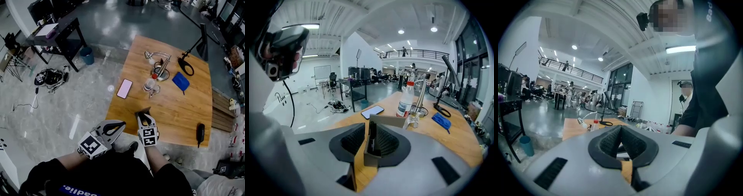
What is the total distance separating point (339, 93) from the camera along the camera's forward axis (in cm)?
279.9

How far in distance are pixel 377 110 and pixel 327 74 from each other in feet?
16.27

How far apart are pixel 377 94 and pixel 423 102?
1.86 m

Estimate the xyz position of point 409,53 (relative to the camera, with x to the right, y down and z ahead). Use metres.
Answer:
(3.425, -3.867, 3.865)

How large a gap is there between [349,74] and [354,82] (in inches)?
65.84

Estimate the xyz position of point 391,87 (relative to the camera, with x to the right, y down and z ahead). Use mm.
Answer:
(1147, -541, 3245)

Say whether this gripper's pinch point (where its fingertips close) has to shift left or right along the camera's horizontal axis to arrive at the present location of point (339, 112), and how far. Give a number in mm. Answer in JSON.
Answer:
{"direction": "left", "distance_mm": 875}

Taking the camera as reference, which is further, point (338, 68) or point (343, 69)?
point (338, 68)

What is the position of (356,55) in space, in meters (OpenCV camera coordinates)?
(-0.813, -2.212, 2.681)

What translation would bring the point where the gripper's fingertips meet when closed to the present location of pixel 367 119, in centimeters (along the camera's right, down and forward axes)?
(-1.4, 7.6, 21.1)

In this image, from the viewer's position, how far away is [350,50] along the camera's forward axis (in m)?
2.35

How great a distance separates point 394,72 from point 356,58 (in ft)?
11.20

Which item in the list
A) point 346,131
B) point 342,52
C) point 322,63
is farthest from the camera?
point 322,63

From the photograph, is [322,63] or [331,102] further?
[322,63]

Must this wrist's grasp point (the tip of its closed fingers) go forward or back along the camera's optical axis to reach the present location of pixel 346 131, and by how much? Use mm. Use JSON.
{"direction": "back", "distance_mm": 42}

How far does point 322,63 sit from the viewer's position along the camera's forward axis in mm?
3165

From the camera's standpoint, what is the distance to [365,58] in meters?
3.21

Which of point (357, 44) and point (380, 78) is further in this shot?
point (380, 78)

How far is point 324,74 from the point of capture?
3436mm

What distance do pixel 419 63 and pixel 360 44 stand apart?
5.00 m

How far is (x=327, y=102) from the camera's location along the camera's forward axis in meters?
2.02

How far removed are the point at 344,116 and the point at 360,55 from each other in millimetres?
2576

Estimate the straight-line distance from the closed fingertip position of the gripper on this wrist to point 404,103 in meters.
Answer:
0.22

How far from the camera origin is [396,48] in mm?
4140

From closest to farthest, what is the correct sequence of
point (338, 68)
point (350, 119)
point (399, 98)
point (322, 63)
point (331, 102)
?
1. point (350, 119)
2. point (399, 98)
3. point (331, 102)
4. point (322, 63)
5. point (338, 68)

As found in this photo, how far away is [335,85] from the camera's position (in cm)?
322.7

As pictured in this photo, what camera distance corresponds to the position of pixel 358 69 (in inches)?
110.65
